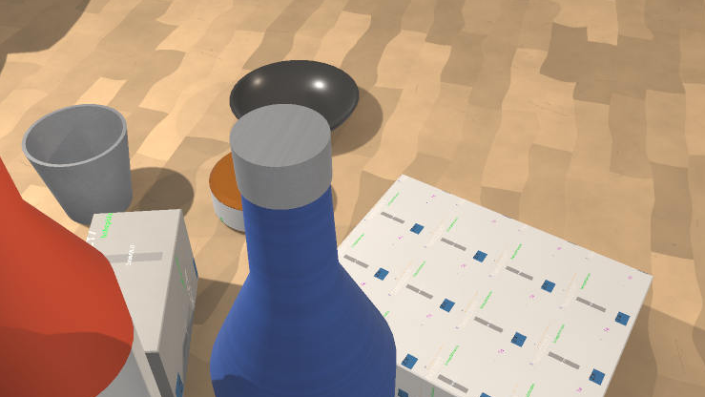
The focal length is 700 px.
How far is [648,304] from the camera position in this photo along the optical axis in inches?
21.00

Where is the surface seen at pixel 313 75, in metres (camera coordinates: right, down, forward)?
(-0.041, -0.128, 0.732)

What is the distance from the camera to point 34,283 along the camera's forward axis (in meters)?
0.277

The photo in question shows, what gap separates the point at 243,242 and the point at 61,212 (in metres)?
0.167

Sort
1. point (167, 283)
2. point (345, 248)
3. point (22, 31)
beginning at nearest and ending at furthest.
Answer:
point (167, 283), point (345, 248), point (22, 31)

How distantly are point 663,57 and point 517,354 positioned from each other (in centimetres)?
49.7

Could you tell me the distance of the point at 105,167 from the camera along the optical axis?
56.1 centimetres

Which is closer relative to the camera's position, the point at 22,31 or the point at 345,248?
the point at 345,248

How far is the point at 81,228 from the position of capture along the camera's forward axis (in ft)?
1.971

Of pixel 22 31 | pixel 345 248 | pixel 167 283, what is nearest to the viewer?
pixel 167 283

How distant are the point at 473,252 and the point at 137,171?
33.2cm

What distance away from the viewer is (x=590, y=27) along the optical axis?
831 mm

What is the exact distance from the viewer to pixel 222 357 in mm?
270

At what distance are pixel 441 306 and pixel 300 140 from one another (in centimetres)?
28.0

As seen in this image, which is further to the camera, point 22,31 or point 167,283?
point 22,31

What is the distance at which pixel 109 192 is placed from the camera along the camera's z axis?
583 mm

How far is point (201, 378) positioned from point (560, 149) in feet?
1.283

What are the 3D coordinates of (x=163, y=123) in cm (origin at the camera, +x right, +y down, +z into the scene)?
(-18.9, -7.5, 70.5)

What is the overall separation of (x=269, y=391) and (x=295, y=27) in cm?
64.6

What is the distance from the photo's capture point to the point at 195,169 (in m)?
0.654

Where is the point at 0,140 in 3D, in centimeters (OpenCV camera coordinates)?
(-34.3, -5.6, 68.8)

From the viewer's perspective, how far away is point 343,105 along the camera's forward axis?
70.2 centimetres
